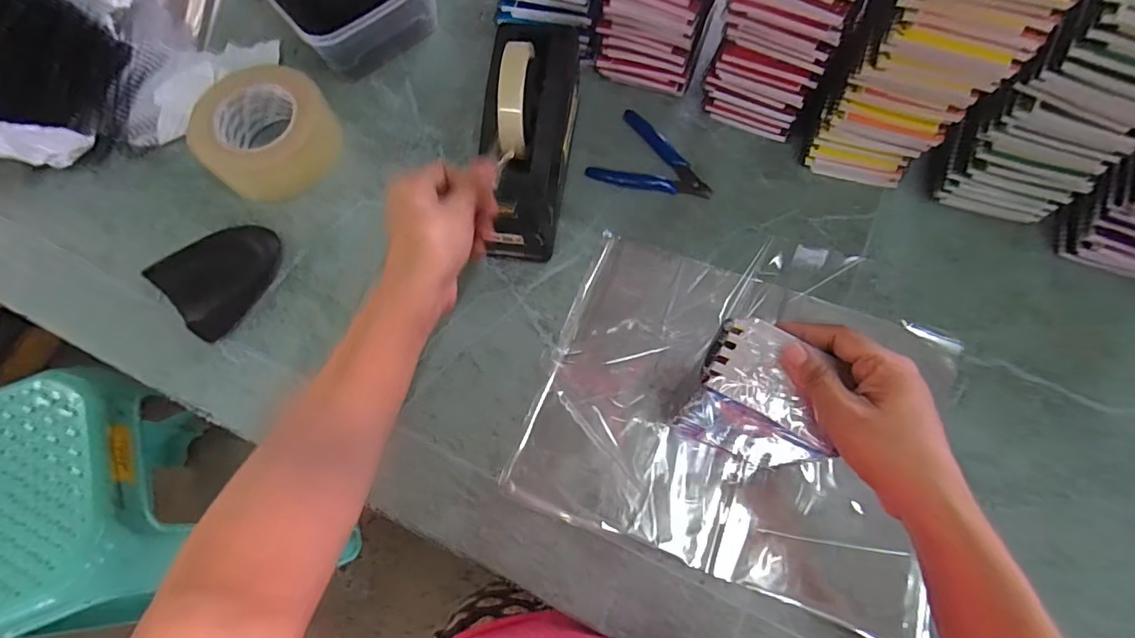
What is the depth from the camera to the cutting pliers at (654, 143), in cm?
53.3
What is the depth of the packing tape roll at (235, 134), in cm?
52.6
